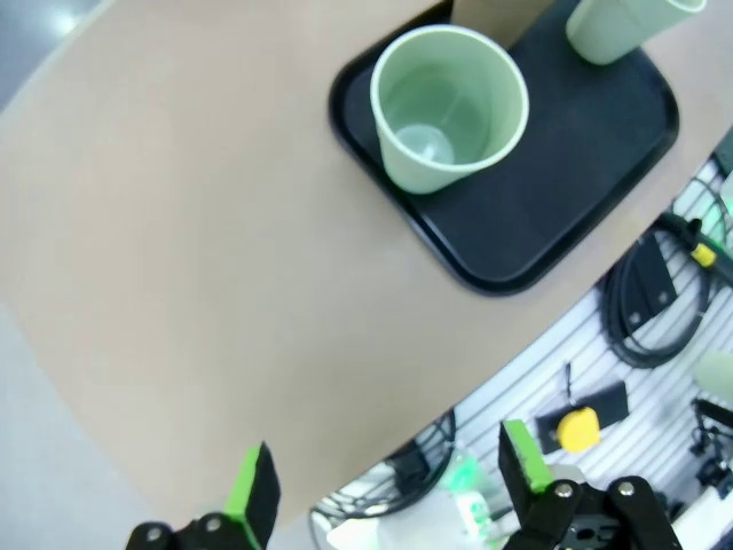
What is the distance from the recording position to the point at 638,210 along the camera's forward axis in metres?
0.359

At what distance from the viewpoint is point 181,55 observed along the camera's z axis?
0.356 metres

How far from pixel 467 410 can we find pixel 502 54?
1.487 ft

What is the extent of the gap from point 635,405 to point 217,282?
59.9 centimetres

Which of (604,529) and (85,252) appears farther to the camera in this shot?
(85,252)

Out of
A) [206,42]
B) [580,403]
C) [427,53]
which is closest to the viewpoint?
[427,53]

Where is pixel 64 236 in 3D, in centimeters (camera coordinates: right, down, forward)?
(-33.2, -5.1, 37.3)

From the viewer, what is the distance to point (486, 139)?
28.3cm

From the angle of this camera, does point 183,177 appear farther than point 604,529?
Yes

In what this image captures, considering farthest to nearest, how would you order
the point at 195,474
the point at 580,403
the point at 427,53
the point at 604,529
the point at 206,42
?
1. the point at 580,403
2. the point at 195,474
3. the point at 206,42
4. the point at 427,53
5. the point at 604,529

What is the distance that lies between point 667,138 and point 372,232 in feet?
1.108

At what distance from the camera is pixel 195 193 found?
36.8 cm

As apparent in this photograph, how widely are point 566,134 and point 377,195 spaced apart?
19.7 cm

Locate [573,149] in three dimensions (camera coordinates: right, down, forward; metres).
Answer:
(0.201, -0.129, 0.358)

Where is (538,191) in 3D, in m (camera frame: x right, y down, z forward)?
(0.161, -0.085, 0.362)

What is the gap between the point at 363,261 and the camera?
0.370 m

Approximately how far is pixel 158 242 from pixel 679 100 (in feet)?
1.939

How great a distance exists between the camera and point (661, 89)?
346 mm

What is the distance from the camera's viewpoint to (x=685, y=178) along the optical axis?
0.356 metres

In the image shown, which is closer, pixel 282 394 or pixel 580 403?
pixel 282 394

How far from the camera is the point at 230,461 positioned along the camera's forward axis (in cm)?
38.8

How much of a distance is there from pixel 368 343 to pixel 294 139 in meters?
0.198

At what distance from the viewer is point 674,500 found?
534 mm
